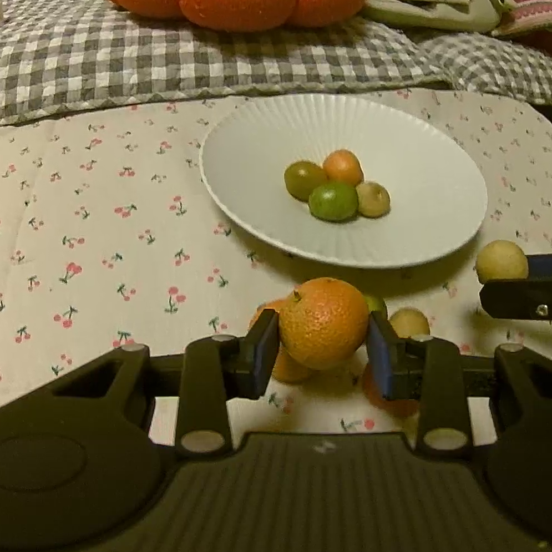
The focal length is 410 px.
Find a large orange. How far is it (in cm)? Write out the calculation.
Position in the image: (324, 316)
Opposite edges: (292, 356), (355, 288)
Span in pixels = √((355 - 292)² + (356 - 288)²) = 93 px
True span ≈ 3.4 cm
Depth = focal length × true span / span in pixels = 410 × 3.4 / 93 = 15.0 cm
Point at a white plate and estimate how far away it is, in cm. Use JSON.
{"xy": [435, 183], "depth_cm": 32.2}
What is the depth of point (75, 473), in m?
0.045
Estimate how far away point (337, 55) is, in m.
0.468
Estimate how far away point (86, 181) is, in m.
0.298
